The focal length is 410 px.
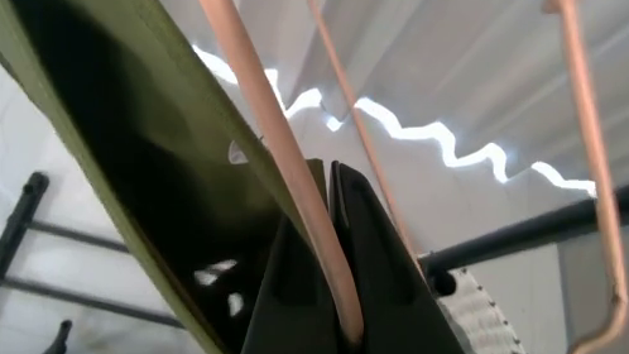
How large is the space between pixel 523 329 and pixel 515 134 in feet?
1.923

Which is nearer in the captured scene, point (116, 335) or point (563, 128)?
point (116, 335)

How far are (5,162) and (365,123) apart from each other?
1017 millimetres

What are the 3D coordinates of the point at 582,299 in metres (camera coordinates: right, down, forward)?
(0.811, 0.370, 1.262)

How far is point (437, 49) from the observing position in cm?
101.7

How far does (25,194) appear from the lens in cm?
96.5

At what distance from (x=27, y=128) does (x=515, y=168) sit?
4.827ft

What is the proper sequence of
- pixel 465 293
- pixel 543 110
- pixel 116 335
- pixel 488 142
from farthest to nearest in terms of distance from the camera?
pixel 488 142
pixel 543 110
pixel 116 335
pixel 465 293

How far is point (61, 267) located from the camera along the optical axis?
3.139 ft

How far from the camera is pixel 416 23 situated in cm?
95.8

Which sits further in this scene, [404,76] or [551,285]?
[551,285]

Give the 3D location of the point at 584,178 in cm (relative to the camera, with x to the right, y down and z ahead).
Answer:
(91.0, 0.7, 142.4)

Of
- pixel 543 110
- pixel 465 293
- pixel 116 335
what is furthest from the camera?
pixel 543 110

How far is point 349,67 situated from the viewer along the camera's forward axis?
3.634 ft

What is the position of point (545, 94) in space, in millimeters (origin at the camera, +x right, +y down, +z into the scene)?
(580, -209, 1064)

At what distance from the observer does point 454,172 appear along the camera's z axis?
1359 mm

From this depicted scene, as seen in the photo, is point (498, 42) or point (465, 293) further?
point (498, 42)

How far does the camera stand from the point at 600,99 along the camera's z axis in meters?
1.038

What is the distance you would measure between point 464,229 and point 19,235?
4.071 feet

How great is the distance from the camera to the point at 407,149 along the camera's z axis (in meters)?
1.335

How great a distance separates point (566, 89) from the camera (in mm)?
1034

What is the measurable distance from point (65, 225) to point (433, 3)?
1020mm

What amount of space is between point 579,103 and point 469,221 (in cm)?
46.5
